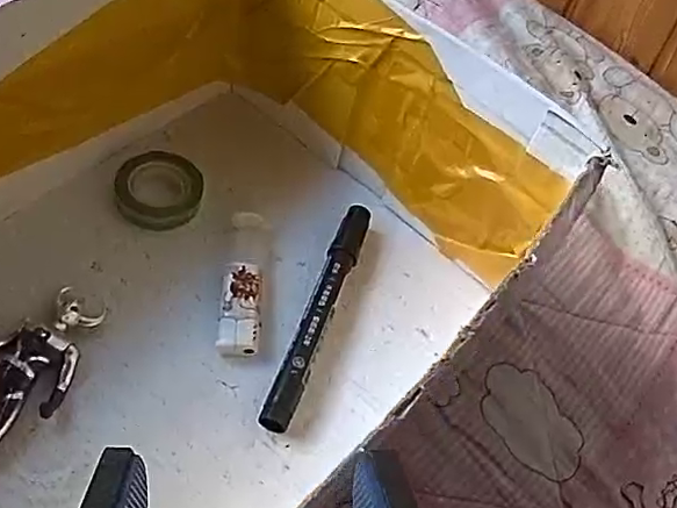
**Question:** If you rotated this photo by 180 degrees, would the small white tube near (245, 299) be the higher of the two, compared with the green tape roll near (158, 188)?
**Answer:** Yes.

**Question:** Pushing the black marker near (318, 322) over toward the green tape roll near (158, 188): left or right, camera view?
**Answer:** Left.

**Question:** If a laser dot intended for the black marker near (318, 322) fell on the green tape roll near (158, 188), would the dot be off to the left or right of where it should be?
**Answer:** Left.

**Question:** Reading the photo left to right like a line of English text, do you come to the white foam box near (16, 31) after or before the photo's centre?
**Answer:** Before.

